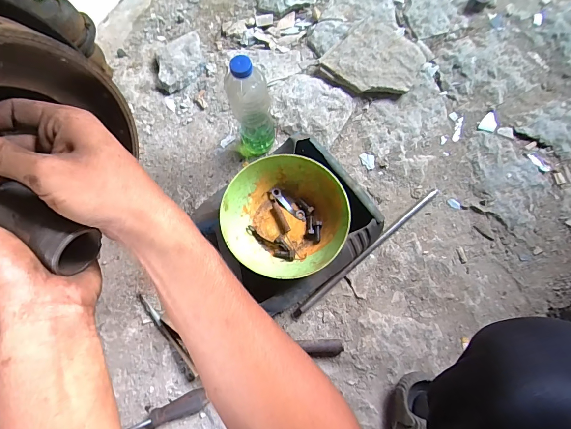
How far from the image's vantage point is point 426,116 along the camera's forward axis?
2.204ft

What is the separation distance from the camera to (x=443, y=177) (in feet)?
2.11

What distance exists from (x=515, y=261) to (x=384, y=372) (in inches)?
12.08

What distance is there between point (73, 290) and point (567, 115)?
2.713ft

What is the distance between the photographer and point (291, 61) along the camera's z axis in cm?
71.9

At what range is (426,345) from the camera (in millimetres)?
548

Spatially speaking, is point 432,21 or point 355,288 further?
point 432,21

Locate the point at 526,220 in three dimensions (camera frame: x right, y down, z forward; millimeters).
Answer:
(433, 10, 595)

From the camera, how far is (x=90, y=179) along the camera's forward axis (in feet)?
0.69

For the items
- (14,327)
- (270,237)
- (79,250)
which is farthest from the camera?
(270,237)

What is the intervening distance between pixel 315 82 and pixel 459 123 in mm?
302

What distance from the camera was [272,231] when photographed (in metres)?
0.56

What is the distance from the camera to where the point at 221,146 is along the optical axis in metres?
0.67

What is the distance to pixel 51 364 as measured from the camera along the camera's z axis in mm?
207

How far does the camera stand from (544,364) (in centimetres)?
19.0

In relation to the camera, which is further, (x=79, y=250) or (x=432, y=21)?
(x=432, y=21)

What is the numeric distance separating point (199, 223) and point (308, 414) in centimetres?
40.0

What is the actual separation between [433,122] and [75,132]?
64.2cm

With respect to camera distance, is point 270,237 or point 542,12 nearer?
point 270,237

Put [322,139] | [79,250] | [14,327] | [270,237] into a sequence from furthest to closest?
[322,139] > [270,237] > [79,250] > [14,327]

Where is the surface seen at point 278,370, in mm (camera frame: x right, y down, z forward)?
(-5, 117, 248)

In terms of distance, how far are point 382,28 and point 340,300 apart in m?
0.55

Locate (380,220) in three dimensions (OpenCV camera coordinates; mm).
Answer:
(152, 9, 529)
